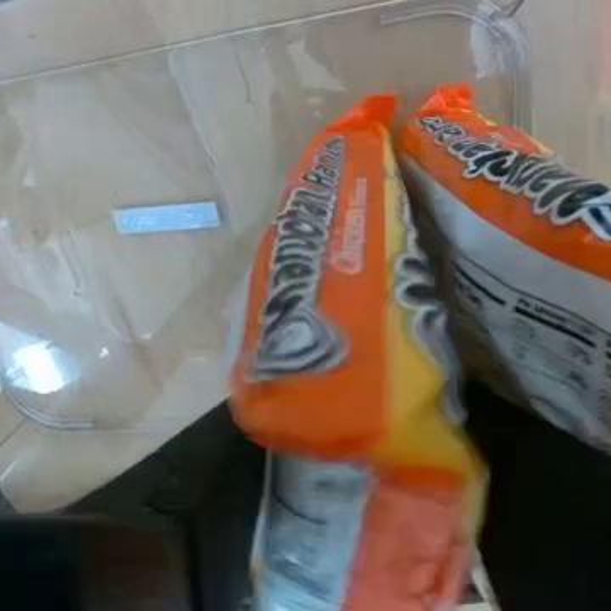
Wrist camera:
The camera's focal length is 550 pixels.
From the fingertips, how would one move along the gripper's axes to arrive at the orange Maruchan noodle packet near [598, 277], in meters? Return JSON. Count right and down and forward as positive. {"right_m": 0.03, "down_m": -0.03, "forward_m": -0.03}
